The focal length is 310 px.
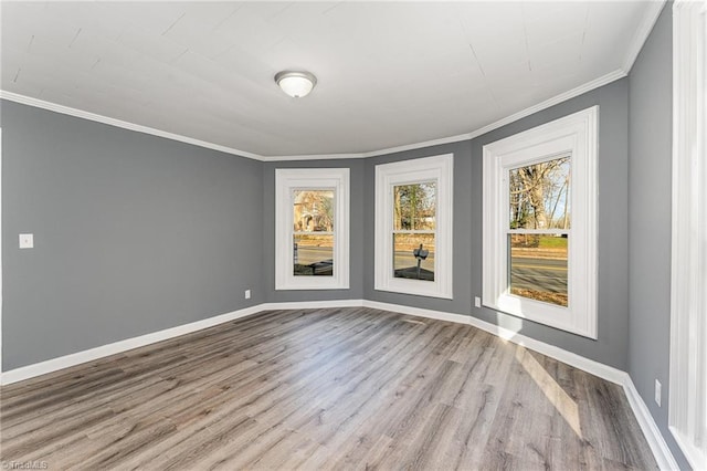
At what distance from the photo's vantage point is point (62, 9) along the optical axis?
168 cm

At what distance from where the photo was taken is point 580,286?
9.20ft

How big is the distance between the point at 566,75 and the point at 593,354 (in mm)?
2352

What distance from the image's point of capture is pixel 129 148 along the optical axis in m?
3.44

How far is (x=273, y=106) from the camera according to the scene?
9.95 ft

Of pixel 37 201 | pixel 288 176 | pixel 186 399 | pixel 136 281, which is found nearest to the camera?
pixel 186 399

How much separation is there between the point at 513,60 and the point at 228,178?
3.72 metres

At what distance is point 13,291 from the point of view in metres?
2.69

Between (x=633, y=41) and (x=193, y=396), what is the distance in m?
4.01

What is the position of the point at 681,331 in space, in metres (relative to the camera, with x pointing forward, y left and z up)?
(1.52, -1.59, -0.46)

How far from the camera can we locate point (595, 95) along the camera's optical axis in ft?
8.77

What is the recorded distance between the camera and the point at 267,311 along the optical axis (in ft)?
16.0

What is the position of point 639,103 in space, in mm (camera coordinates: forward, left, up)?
(2199, -2010, 929)

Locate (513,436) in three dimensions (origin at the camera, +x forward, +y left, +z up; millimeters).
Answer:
(1944, -993, -1248)

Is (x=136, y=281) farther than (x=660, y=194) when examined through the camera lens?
Yes

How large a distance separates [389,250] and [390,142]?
162 cm

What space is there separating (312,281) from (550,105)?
3.88 meters

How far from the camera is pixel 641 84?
2137 mm

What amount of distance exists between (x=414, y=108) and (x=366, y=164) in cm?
193

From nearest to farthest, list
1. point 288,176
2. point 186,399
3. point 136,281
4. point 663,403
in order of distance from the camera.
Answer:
point 663,403, point 186,399, point 136,281, point 288,176

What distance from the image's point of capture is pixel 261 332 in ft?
12.8

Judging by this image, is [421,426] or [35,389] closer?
[421,426]

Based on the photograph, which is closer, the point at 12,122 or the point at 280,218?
the point at 12,122
